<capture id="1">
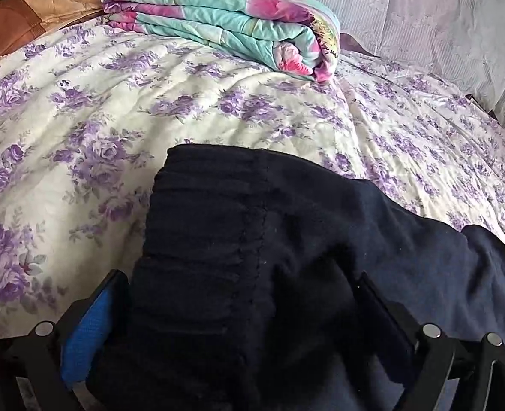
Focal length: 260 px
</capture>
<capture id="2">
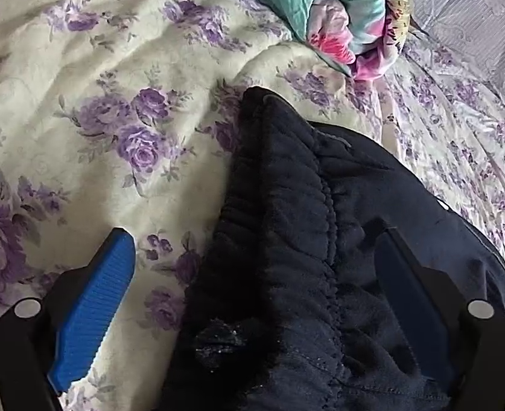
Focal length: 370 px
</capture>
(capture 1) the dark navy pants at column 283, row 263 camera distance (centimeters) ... 9.1
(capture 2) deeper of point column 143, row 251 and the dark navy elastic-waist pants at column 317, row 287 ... dark navy elastic-waist pants at column 317, row 287
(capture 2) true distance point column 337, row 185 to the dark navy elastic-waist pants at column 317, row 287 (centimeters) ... 6.1
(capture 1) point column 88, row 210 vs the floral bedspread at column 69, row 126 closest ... point column 88, row 210
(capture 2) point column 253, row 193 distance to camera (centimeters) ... 16.3
